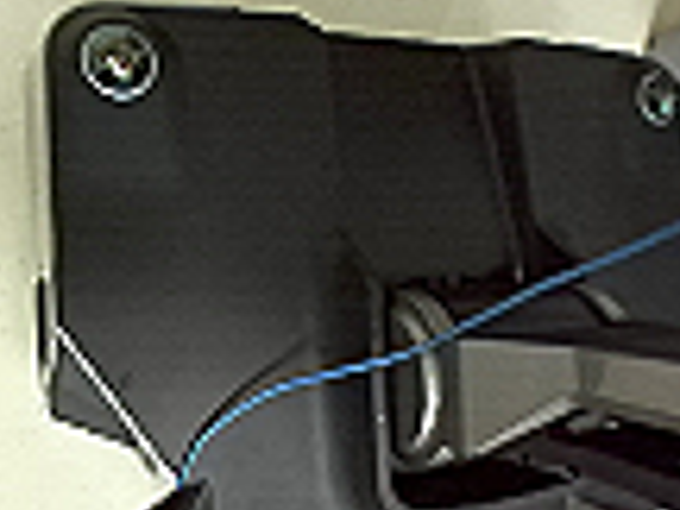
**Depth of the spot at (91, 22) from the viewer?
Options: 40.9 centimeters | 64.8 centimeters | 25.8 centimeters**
40.9 centimeters

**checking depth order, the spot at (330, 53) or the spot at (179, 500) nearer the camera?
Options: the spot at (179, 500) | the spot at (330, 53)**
the spot at (179, 500)

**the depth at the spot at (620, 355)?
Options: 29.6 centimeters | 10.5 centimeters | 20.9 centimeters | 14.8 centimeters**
29.6 centimeters

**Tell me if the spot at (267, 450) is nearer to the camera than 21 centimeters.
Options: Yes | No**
No

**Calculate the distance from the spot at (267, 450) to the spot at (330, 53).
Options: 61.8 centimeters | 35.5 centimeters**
35.5 centimeters

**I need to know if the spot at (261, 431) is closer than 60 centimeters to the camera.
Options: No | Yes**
Yes

